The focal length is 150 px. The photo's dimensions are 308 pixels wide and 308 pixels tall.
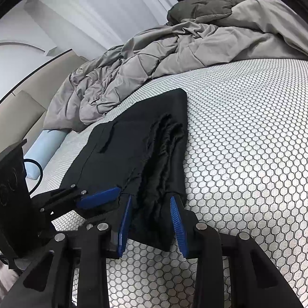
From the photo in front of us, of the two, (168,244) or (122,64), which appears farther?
(122,64)

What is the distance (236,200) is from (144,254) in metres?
0.118

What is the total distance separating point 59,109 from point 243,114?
0.931m

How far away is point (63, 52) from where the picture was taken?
1239 mm

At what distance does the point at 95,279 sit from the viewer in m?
0.037

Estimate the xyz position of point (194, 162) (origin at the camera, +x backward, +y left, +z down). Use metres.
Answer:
(-0.189, -0.054, 0.012)

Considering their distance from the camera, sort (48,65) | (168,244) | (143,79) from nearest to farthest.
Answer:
(168,244), (143,79), (48,65)

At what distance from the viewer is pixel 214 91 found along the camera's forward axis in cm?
27.2

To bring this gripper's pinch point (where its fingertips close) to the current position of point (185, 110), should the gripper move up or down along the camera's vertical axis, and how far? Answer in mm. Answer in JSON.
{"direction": "up", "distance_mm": 121}

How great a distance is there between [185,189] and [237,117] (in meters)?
0.144

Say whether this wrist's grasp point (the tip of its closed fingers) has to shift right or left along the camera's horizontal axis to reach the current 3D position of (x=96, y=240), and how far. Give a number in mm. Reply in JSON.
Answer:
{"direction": "left", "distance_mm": 24}

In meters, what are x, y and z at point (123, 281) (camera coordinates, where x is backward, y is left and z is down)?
(-0.120, 0.035, 0.151)

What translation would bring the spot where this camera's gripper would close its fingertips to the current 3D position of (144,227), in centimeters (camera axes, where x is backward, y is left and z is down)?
(-1.3, 0.5, 3.7)

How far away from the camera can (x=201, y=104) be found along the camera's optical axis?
0.264 m

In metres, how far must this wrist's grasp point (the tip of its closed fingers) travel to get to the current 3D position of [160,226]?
0.041

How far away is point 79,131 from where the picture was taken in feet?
2.065

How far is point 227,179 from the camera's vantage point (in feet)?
0.498

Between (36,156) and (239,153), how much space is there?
0.924m

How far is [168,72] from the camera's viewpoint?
47.2 cm

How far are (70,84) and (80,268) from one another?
1.018 meters

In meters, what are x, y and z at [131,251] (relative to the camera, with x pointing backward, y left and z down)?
(-0.146, 0.025, 0.118)

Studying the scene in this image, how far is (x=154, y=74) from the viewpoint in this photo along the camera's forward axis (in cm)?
51.4

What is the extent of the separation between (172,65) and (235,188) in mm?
476

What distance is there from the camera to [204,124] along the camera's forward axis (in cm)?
22.6

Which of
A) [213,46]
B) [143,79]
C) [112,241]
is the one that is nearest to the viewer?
[112,241]

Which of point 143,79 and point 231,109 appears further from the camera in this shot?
point 143,79

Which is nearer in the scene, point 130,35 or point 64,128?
point 64,128
